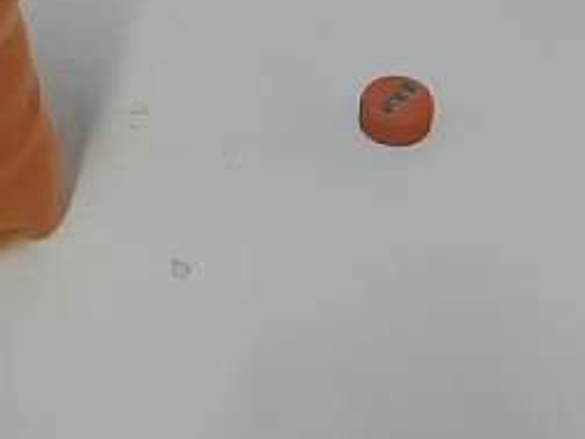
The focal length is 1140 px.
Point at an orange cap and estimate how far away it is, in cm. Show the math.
Pixel: (395, 112)
Opposite edges: (360, 111), (432, 111)
Apparent size = 432 - 360 = 72 px
Actual size ≈ 2.9 cm
Depth = focal length * actual size / apparent size = 1140 * 2.9 / 72 = 45.9 cm
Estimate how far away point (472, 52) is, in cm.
49.6
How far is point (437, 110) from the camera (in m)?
0.474
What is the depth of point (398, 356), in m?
0.401
